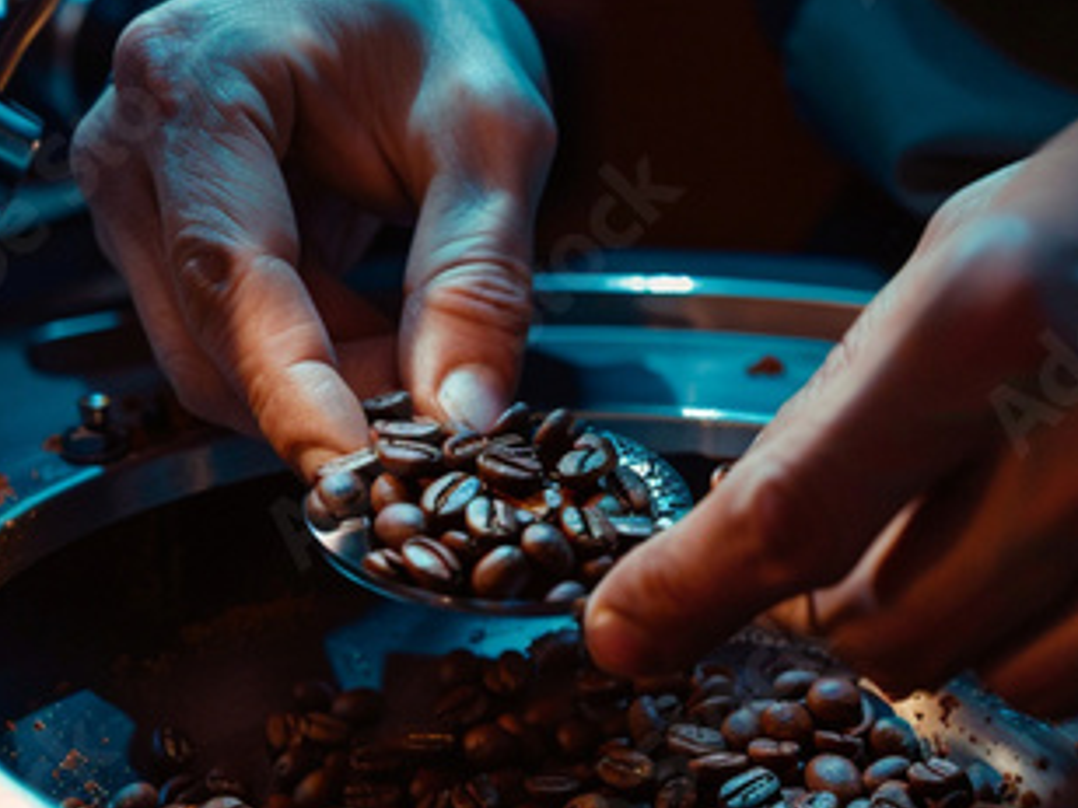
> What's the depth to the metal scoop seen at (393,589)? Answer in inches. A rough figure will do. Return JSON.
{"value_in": 23}
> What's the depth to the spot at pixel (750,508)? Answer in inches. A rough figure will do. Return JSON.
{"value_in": 21}
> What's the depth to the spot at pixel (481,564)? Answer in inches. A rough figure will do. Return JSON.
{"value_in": 23}
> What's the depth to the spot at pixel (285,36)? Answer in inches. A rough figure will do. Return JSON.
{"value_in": 29}
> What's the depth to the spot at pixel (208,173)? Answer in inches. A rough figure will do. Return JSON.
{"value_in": 27}
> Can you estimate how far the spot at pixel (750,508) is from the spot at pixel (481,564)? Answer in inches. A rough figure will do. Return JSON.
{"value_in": 3}
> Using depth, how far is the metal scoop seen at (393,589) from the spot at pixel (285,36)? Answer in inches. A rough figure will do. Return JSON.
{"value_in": 8}
